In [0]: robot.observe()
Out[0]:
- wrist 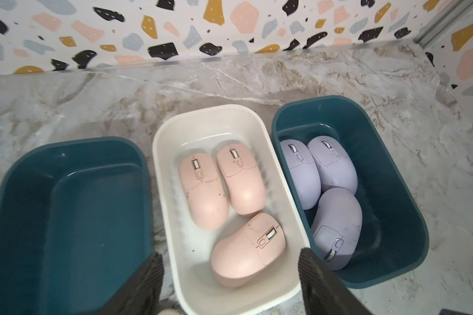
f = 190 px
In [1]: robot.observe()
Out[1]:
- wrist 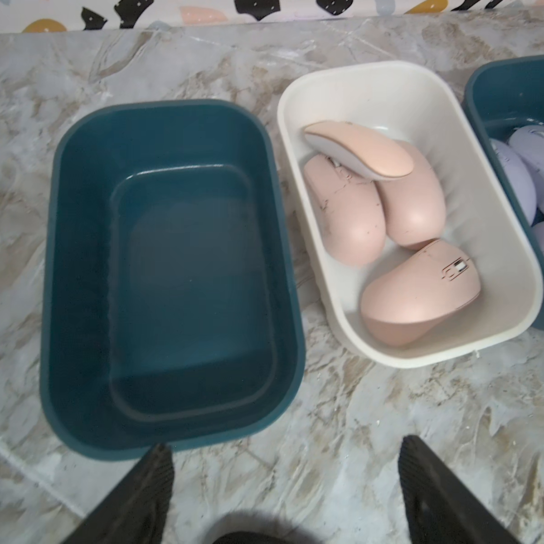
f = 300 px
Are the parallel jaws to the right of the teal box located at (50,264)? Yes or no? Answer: yes
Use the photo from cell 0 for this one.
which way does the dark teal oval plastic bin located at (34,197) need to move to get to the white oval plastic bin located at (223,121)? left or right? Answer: right
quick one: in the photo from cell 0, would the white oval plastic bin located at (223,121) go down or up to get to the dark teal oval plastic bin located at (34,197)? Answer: down
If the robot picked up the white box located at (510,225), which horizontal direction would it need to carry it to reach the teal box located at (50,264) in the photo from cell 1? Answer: left
